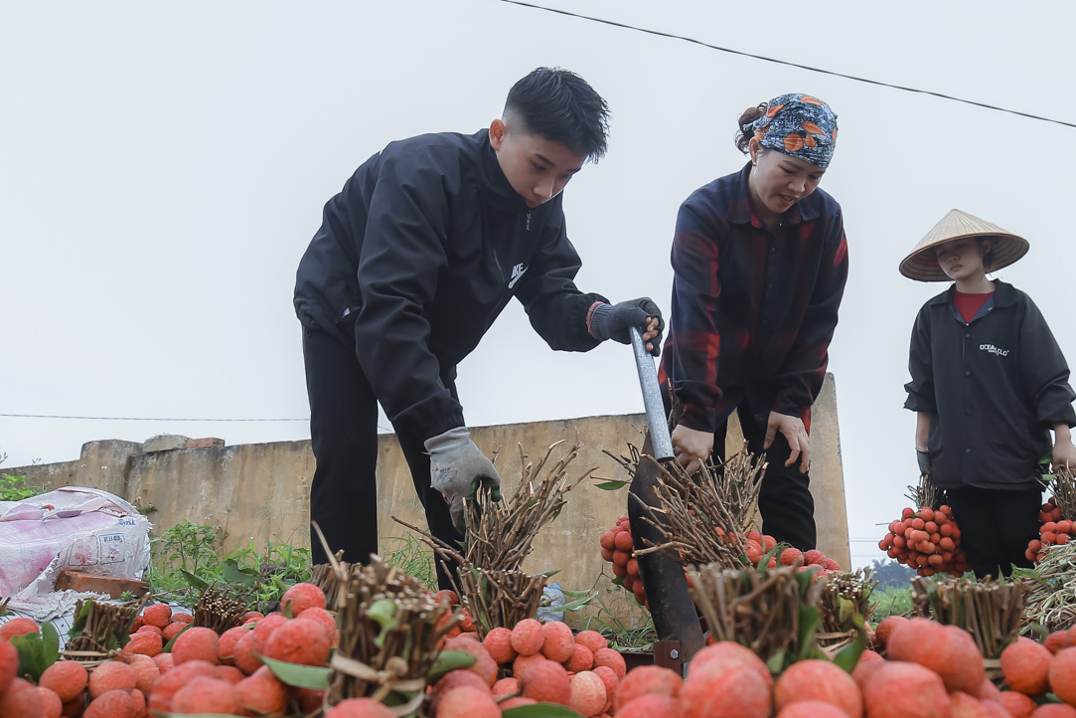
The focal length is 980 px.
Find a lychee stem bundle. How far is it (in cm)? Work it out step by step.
Location: (514, 515)
Endpoints: (459, 562), (578, 456)
Apparent size = √((578 - 459)² + (562 - 456)²) = 159 px
True size ≈ 29.3 cm
Depth = focal length × true size / apparent size = 980 × 29.3 / 159 = 180.6 cm
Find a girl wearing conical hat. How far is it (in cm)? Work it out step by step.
Location: (988, 392)
Endpoints: (961, 211), (1006, 573)
Apparent size = √((1006 - 961)² + (573 - 211)²) = 365 px
True size ≈ 113.3 cm
Depth = focal length × true size / apparent size = 980 × 113.3 / 365 = 304.2 cm
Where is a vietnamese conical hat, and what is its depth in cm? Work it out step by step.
Location: (954, 234)
Endpoints: (900, 262), (1027, 241)
Apparent size = √((1027 - 900)² + (262 - 241)²) = 129 px
True size ≈ 43.9 cm
Depth = focal length × true size / apparent size = 980 × 43.9 / 129 = 333.5 cm
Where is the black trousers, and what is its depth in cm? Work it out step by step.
Location: (357, 459)
Endpoints: (308, 326), (436, 585)
Apparent size = √((436 - 308)² + (585 - 326)²) = 289 px
True size ≈ 67.8 cm
Depth = focal length × true size / apparent size = 980 × 67.8 / 289 = 229.9 cm
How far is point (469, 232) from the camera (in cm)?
232.6
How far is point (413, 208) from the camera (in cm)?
218.4
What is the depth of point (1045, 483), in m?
2.993
